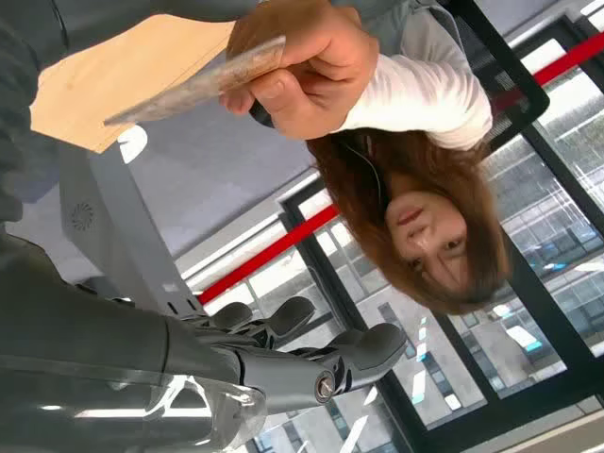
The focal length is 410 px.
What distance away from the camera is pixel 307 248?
420.9cm

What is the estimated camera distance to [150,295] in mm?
1225

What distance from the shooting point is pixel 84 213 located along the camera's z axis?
133.0 cm

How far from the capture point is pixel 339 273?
13.447ft

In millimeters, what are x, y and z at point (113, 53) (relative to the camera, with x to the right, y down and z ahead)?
(-255, -234, 535)

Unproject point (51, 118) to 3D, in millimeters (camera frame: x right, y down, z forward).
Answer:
(-365, -157, 568)

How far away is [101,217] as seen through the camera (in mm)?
1310

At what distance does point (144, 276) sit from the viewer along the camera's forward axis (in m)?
1.257

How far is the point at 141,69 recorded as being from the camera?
0.585 metres

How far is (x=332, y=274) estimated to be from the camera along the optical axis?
405.8cm

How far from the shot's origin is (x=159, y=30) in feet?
1.788

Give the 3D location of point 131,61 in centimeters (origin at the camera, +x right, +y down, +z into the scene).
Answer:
(-24.3, -23.4, 56.4)
